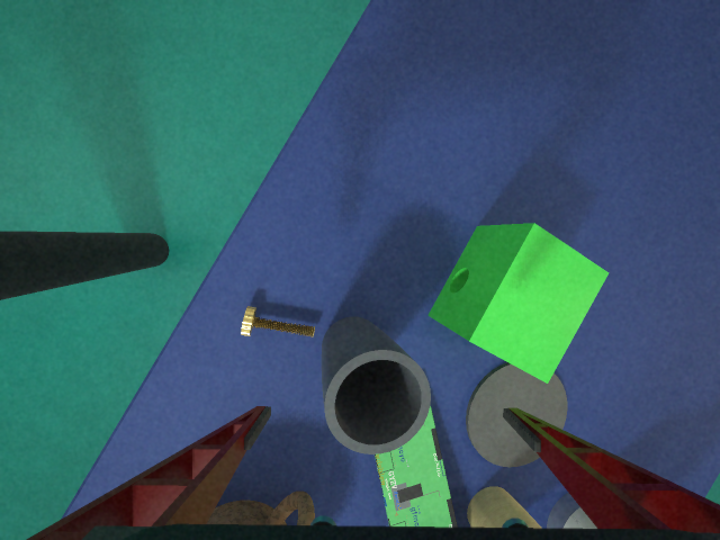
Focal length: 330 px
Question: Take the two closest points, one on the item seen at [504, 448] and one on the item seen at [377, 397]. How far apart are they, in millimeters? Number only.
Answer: 84

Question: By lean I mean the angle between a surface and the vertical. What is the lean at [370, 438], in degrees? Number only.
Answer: 1

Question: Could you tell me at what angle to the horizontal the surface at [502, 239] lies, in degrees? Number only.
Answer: 90

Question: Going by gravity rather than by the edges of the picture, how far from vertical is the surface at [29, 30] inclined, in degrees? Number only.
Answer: 90

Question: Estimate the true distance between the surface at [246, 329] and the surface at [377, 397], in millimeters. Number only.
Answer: 93

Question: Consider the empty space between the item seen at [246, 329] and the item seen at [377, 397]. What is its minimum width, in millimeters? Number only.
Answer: 8

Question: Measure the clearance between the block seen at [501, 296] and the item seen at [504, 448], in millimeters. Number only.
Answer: 17

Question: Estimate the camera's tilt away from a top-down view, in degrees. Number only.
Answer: 12

